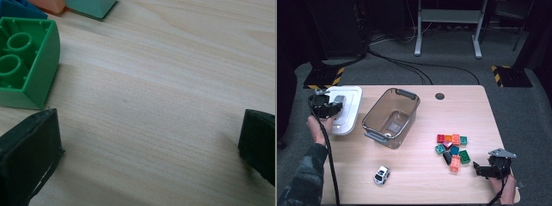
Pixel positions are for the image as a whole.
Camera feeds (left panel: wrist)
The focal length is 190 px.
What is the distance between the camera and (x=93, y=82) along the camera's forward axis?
0.116 m

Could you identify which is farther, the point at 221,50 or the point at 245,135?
the point at 221,50

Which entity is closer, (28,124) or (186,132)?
(28,124)

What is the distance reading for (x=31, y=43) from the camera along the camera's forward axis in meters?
0.101

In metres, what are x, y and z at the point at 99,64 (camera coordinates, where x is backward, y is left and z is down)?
(-0.122, 0.025, -0.025)

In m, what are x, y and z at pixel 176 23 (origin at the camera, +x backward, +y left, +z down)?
(-0.141, -0.029, -0.060)

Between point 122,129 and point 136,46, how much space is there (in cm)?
6.1

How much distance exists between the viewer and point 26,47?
0.099 metres

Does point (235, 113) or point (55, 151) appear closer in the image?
point (55, 151)

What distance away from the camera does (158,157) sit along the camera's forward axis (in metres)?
0.096

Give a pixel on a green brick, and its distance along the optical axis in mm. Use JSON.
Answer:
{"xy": [15, 64], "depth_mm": 99}

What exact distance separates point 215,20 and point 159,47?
0.053 metres

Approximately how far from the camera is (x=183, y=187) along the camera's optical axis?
8.9 cm

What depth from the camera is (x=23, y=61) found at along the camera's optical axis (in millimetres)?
96

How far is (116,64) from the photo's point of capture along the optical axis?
4.83 inches

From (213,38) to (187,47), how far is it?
2.1 centimetres

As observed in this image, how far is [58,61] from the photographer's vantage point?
0.123 m
